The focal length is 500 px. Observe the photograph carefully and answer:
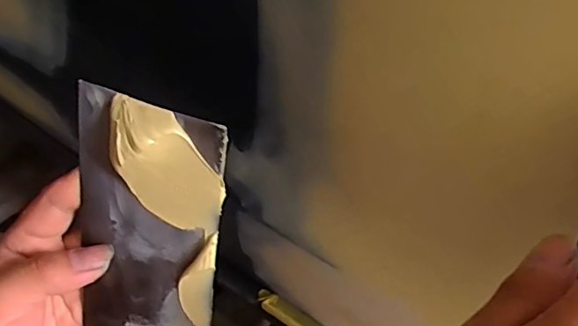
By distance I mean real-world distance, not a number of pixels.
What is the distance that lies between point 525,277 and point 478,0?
0.978ft

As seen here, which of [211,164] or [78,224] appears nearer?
[211,164]

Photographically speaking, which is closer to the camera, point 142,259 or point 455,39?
point 142,259

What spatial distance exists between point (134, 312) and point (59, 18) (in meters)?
0.29

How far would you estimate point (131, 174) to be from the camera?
23.7 cm

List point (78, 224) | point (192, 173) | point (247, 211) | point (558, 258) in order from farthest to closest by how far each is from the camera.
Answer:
1. point (247, 211)
2. point (78, 224)
3. point (192, 173)
4. point (558, 258)

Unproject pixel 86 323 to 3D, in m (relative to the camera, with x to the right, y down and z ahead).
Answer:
(-0.112, 0.089, 0.272)

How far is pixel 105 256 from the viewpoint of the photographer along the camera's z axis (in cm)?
24.7

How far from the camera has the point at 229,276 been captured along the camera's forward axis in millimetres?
529

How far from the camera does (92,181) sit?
0.817ft

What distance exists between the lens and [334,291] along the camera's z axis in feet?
1.47

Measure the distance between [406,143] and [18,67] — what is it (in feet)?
1.32

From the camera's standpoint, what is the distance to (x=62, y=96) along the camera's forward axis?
499mm

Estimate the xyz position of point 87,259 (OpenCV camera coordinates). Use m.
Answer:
(-0.100, 0.048, 0.244)

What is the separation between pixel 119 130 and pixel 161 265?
0.07 metres

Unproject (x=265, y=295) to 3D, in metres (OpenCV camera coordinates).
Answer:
(-0.024, 0.135, 0.508)

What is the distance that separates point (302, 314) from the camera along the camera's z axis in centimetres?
48.7

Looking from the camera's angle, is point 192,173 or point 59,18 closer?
point 192,173

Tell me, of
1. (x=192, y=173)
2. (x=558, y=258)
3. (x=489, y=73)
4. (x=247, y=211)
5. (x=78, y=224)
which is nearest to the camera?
(x=558, y=258)

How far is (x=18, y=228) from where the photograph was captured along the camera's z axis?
24.8 centimetres

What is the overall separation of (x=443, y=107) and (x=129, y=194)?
332 mm

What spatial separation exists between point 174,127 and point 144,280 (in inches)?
3.35

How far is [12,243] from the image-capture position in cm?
24.7
